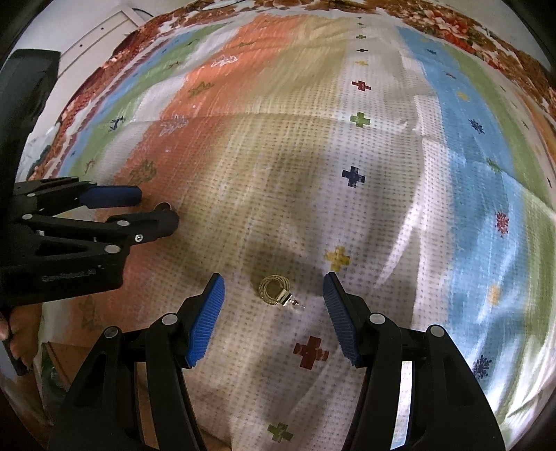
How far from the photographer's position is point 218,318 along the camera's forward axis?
0.117m

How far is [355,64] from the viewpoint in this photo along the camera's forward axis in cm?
18.2

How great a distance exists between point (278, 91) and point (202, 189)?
12.2 centimetres

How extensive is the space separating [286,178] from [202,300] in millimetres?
94

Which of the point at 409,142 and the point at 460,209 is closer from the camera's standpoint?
the point at 460,209

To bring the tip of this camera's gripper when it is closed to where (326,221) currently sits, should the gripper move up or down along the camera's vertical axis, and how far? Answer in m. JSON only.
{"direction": "up", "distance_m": 0.040}

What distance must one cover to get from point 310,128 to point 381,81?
0.113 meters

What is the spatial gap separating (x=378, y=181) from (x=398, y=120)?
6.9cm

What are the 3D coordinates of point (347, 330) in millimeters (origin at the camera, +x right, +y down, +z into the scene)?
(28, 42, 75)

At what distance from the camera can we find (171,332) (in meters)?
0.066

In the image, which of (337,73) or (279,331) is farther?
(337,73)

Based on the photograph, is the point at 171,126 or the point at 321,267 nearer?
the point at 321,267

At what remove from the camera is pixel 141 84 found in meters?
0.268

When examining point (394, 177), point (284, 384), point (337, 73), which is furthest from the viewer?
point (337, 73)

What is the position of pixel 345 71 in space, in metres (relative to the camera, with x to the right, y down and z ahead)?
(0.074, -0.169, 0.178)

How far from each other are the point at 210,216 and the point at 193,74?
24.1cm

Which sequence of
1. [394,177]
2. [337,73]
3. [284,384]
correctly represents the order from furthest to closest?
[337,73] → [394,177] → [284,384]

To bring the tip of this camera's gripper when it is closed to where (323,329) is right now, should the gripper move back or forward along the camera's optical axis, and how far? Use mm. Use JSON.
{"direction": "back", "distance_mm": 22}

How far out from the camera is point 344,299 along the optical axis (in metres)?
0.088

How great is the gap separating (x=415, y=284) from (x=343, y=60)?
9.81 inches

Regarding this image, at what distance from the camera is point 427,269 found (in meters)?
0.105

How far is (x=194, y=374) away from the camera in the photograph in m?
0.105

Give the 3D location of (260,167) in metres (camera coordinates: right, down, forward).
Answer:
(-0.012, -0.043, 0.150)

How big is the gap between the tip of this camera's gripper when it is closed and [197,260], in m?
0.056

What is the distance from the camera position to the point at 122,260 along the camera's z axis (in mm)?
72

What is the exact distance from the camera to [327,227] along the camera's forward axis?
12.6 centimetres

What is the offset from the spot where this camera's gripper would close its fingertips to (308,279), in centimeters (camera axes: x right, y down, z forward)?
(1.6, -0.7, -1.1)
